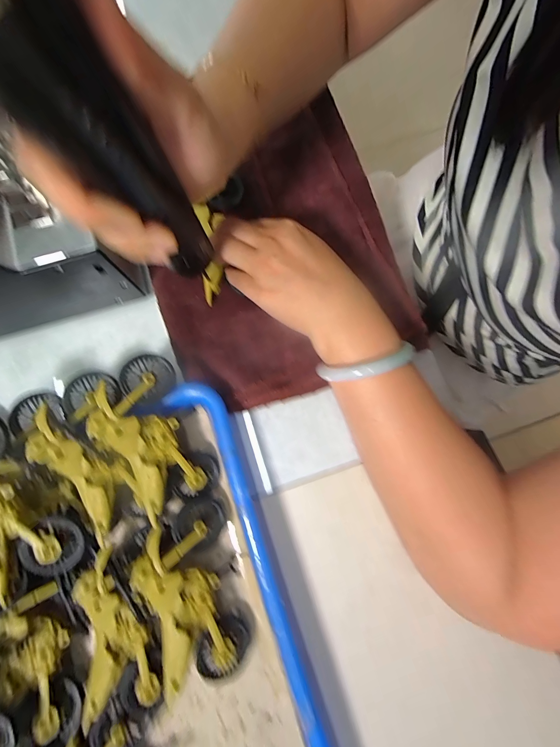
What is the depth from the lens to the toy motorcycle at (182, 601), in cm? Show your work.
Edge pixels: (173, 545), (228, 677)
True span parallel to the image plane ≈ 10.1 cm
Apparent span = √((228 - 173)² + (677 - 545)²) = 143 px
Focal length ≈ 300 px
Distance from the camera = focal length × true span / apparent span = 300 × 10.1 / 143 = 21.2 cm
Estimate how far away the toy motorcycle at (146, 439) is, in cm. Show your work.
Edge pixels: (88, 396), (157, 525)
True span parallel to the image plane ≈ 10.6 cm
Apparent span = √((157 - 88)² + (525 - 396)²) = 146 px
Distance from the camera = focal length × true span / apparent span = 300 × 10.6 / 146 = 21.8 cm
